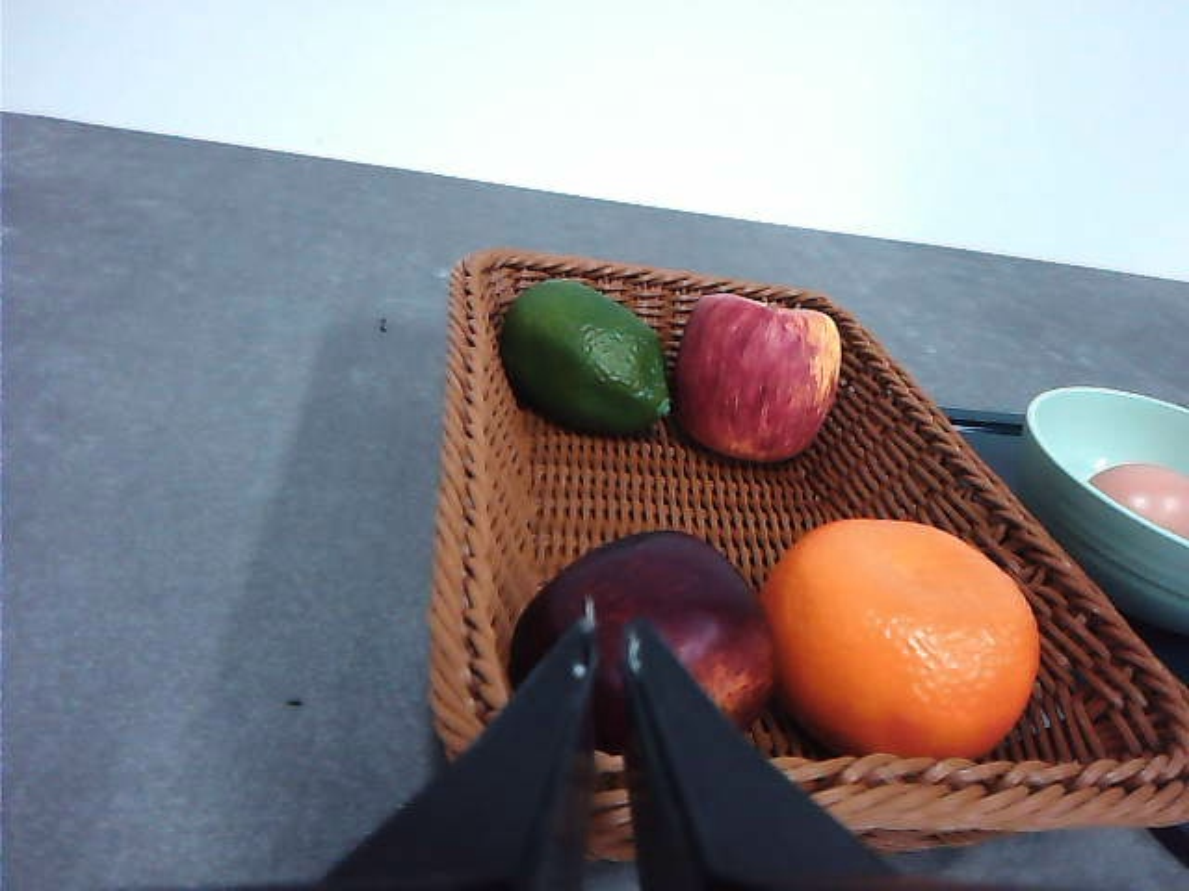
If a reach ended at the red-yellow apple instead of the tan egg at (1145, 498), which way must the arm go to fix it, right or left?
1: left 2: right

2

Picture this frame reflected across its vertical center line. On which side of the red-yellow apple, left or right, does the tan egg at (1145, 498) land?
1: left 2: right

1

